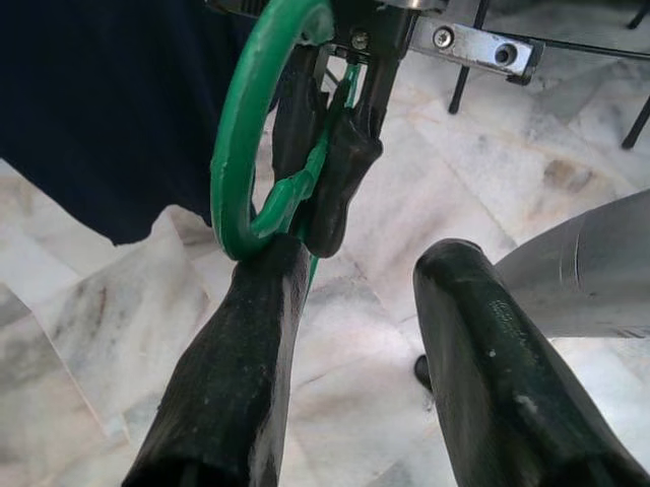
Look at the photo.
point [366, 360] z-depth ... 77.7 cm
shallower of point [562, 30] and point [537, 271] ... point [537, 271]
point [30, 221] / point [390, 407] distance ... 92.5 cm
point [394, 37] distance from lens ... 13.5 cm
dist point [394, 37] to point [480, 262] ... 8.9 cm
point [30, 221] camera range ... 97.6 cm
